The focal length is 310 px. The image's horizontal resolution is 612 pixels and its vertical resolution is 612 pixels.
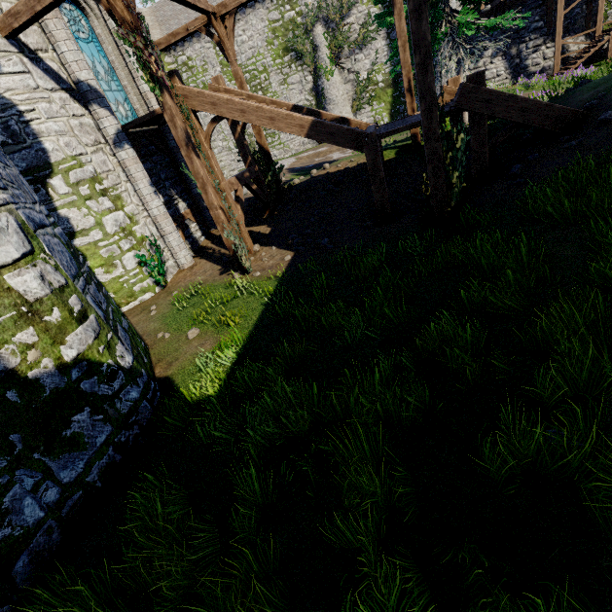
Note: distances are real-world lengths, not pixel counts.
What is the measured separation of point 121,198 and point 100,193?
2.38 ft

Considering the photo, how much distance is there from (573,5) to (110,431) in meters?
34.6

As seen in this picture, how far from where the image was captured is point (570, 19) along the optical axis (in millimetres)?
22399

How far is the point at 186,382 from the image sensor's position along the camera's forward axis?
19.6ft

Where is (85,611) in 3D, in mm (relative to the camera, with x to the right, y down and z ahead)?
(-2194, 3033, 3108)

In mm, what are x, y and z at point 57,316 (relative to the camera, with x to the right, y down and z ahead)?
(-3439, 149, 4307)

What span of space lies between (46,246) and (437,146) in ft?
25.9

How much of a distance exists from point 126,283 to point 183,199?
4.72 m

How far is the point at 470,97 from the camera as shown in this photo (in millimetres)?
7704

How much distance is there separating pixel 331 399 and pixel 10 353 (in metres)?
4.08

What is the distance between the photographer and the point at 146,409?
540 centimetres

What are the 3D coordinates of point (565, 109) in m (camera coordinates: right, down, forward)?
(6.24, -4.73, 7.47)

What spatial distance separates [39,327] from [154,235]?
7741 millimetres

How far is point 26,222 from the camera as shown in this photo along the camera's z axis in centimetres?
433

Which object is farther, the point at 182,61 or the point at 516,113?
the point at 182,61

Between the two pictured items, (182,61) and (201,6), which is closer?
(201,6)

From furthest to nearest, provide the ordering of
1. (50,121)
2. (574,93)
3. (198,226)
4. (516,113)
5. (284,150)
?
1. (284,150)
2. (198,226)
3. (574,93)
4. (50,121)
5. (516,113)

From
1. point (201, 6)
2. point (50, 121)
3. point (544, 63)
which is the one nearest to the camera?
point (50, 121)

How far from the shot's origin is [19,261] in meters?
3.99

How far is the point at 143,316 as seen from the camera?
9727 mm

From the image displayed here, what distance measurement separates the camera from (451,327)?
454 cm

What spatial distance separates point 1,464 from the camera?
353 centimetres

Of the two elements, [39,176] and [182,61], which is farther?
[182,61]
